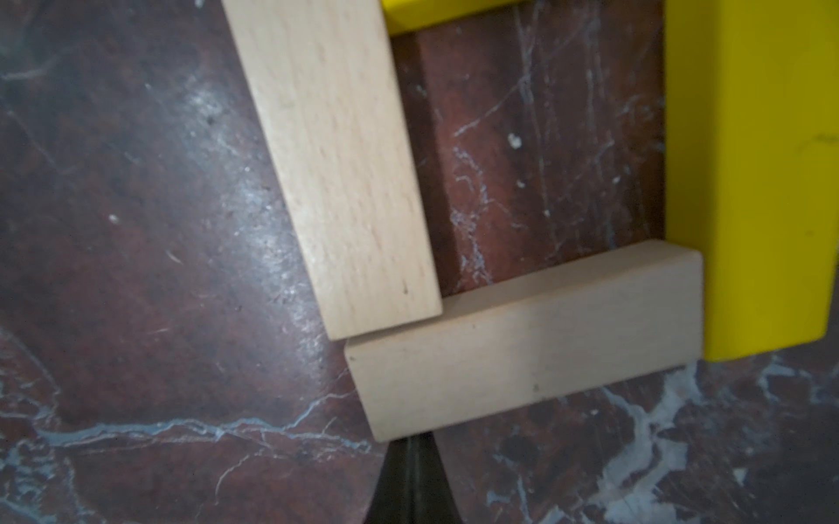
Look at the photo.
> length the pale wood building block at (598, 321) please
About 9cm.
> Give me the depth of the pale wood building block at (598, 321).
About 7cm.
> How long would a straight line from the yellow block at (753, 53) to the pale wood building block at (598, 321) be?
About 6cm.
